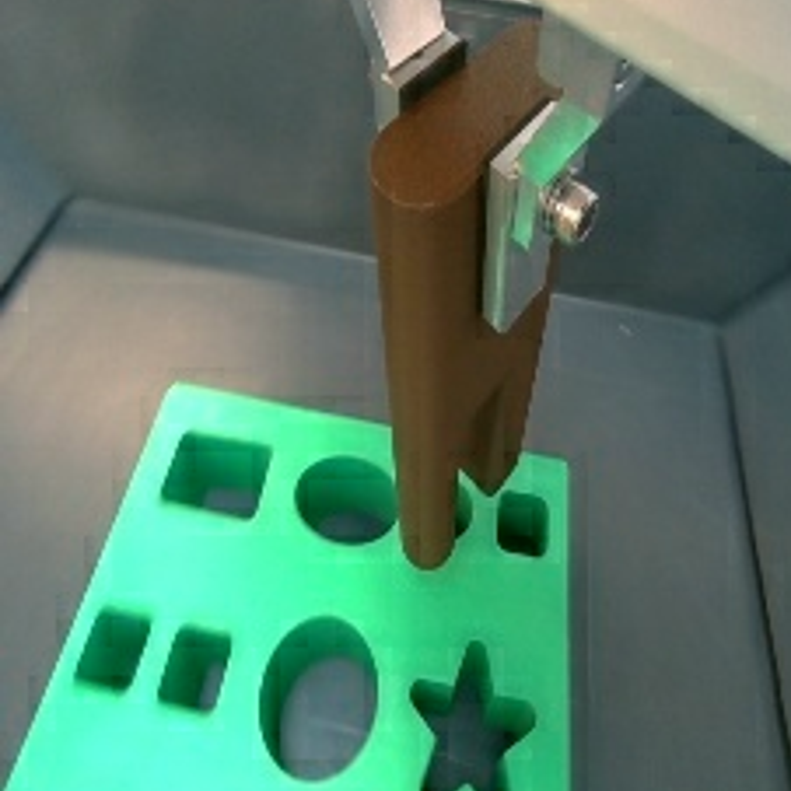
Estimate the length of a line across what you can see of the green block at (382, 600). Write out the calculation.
Actual size ≈ 22.9 cm
Edges: (85, 600), (565, 600)
Size in the image = 565 − 85 = 480 px
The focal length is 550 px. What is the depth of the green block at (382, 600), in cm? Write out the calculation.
Depth = focal length × actual size / size in the image = 550 × 22.9 / 480 = 26.2 cm
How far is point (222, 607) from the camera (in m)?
0.257
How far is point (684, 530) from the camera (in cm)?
34.4
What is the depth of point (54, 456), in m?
0.343
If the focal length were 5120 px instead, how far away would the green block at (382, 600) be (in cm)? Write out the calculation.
Depth = focal length × actual size / size in the image = 5120 × 22.9 / 480 = 244.3 cm
